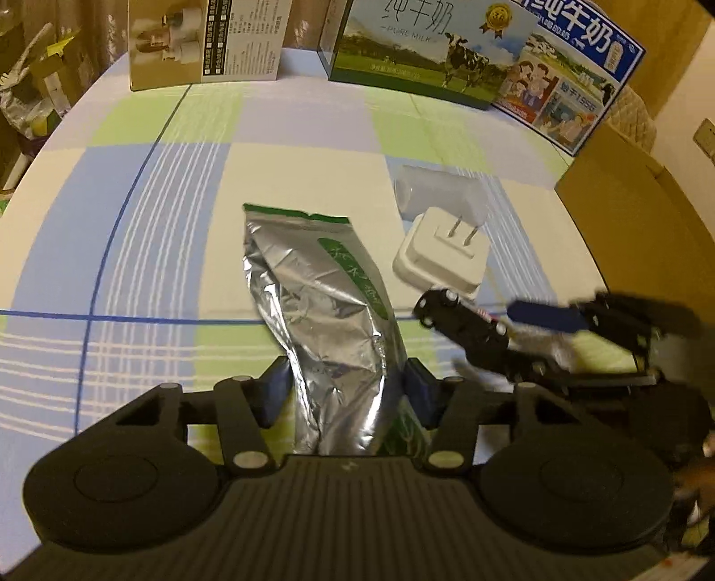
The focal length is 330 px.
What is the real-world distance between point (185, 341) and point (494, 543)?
0.579 feet

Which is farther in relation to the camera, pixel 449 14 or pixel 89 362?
pixel 449 14

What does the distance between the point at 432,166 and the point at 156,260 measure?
271 mm

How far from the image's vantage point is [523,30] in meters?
0.330

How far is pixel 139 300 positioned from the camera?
0.172 m

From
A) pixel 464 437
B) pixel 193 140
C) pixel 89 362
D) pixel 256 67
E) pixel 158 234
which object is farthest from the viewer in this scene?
pixel 256 67

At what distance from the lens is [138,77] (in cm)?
26.5

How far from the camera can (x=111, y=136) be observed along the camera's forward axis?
9.26 inches

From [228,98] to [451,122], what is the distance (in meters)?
0.285

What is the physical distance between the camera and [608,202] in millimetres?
300

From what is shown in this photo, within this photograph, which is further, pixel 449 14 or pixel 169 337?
pixel 449 14

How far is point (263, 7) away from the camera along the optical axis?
0.834 ft

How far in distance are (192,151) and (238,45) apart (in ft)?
0.516

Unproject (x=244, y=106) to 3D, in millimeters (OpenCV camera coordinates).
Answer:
(-114, -189, 303)

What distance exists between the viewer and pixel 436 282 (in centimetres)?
22.2

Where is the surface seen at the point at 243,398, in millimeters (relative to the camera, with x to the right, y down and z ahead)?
(-31, 32, 86)

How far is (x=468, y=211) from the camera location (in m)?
0.294
